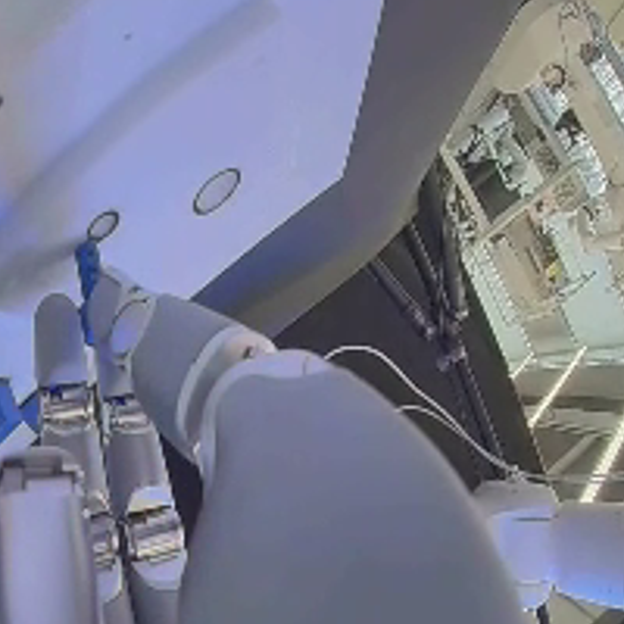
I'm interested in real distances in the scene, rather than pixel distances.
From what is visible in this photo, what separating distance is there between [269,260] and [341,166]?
0.284 ft

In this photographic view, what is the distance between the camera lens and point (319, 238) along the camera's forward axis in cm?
38.1

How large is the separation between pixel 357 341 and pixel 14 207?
2.062ft

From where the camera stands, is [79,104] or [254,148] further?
[254,148]

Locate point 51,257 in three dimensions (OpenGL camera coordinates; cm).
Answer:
(-8.4, 1.8, -12.3)

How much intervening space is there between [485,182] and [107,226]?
382.7 centimetres

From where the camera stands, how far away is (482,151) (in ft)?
12.029

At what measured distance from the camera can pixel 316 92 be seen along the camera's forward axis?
0.173 m

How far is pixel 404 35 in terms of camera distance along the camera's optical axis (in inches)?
7.37

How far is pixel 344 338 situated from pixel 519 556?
0.380m

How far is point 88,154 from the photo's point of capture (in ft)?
0.340

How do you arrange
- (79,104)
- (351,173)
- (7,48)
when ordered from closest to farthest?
(7,48)
(79,104)
(351,173)

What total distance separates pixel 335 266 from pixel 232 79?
0.427 meters

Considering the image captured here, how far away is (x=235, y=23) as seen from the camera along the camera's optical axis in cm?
10.9

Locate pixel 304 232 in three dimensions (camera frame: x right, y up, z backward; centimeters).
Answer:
(-0.5, 4.9, -33.1)

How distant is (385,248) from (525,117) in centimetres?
317.1

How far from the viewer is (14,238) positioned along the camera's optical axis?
10.3cm

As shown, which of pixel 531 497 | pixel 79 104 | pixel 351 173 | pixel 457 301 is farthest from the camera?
pixel 457 301

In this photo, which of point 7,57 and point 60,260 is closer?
point 7,57

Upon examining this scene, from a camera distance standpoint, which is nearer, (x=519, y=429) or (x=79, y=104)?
(x=79, y=104)

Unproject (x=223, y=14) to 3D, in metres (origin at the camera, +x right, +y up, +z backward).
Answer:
(-0.020, 0.064, -0.103)

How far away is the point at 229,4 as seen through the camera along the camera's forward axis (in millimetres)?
103

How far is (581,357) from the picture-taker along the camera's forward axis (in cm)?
424.9
